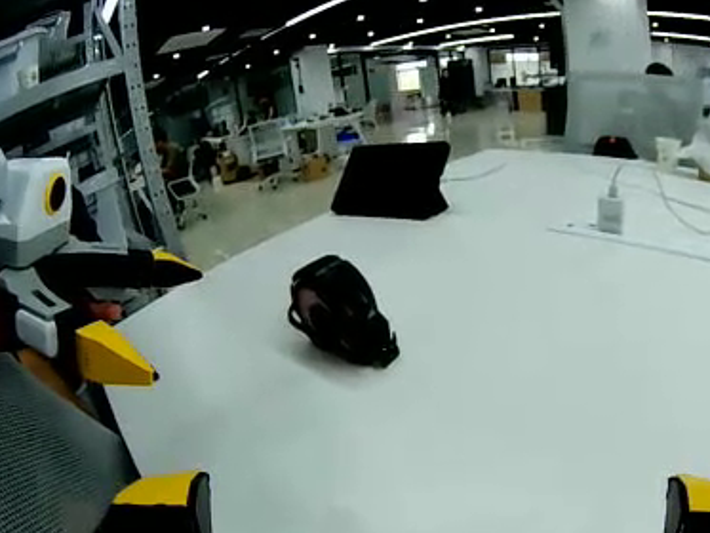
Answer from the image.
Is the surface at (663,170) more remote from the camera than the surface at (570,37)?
no
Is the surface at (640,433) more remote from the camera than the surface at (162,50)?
no
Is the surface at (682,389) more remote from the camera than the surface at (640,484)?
yes
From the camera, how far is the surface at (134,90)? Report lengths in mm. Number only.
868
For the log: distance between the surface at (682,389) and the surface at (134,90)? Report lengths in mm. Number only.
1194
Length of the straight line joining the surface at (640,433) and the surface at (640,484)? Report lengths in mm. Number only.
45
